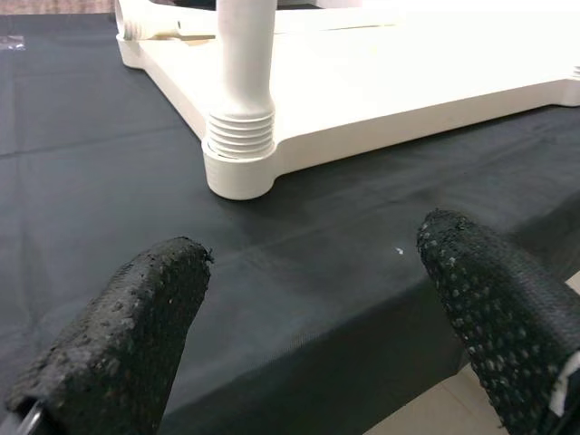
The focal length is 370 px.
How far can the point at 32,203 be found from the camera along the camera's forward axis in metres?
0.251

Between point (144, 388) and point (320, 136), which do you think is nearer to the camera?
point (144, 388)

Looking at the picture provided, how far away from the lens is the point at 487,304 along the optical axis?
0.238 feet

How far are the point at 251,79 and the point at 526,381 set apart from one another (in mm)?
199

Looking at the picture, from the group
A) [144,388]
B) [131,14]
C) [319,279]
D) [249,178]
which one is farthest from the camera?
[131,14]

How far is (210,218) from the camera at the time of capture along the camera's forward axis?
9.94 inches

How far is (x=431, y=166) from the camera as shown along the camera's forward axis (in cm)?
32.5

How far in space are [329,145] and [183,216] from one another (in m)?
0.124

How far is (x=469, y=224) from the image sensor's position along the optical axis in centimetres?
8.8

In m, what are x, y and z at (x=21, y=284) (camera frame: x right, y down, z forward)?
(-0.147, 0.038, 0.198)

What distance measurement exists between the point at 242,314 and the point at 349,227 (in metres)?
0.100

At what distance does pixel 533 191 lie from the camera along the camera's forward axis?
0.306 m

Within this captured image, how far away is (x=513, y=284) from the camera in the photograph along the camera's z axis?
0.223 feet

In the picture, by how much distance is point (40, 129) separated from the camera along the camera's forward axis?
331 mm

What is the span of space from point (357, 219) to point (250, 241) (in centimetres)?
7.9

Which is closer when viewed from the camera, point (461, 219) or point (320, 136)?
point (461, 219)

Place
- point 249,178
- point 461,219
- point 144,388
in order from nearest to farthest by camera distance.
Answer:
point 144,388 → point 461,219 → point 249,178

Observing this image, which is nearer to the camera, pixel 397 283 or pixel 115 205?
pixel 397 283

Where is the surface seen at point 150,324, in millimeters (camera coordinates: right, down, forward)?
(-26, 21, 68)

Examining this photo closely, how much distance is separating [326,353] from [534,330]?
0.132m

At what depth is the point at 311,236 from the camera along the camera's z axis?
246mm

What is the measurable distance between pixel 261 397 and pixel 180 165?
0.201m

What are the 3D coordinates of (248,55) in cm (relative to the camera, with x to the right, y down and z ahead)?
(-2.4, -9.0, 20.7)
